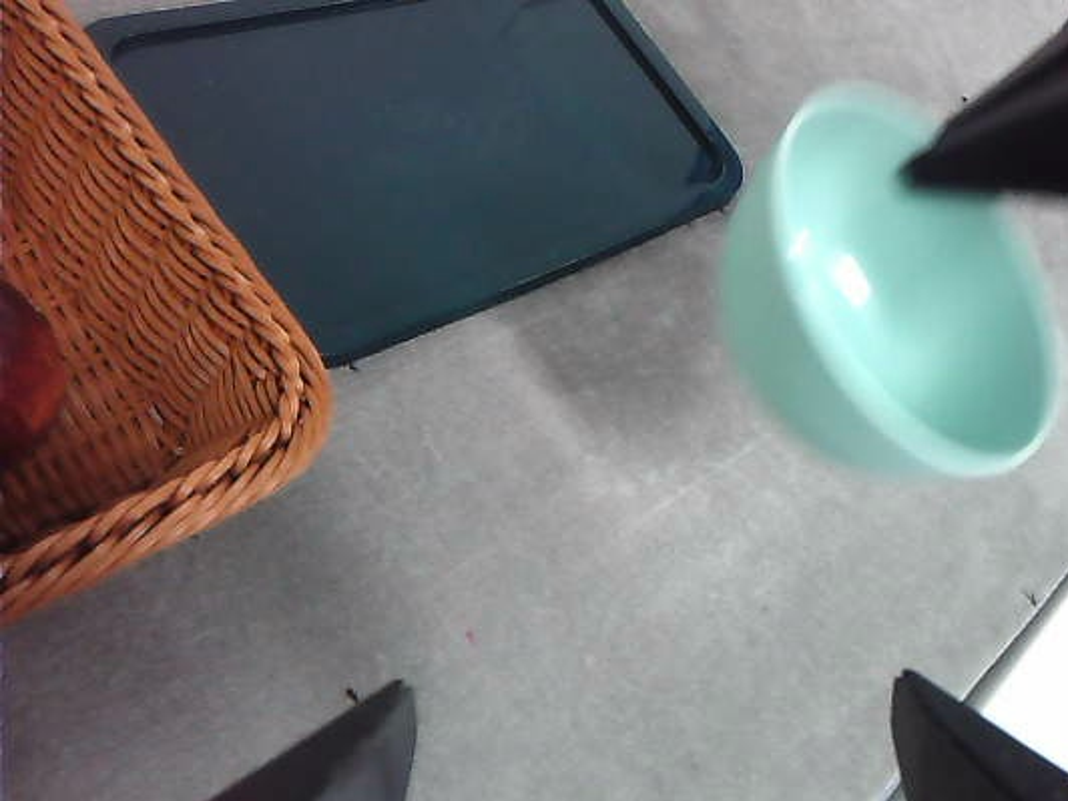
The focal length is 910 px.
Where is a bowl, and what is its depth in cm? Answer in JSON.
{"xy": [886, 306], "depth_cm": 33.3}
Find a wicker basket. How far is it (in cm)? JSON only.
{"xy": [197, 400], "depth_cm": 28.6}
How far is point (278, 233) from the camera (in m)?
0.35
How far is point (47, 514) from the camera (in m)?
0.27
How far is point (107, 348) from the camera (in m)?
0.30
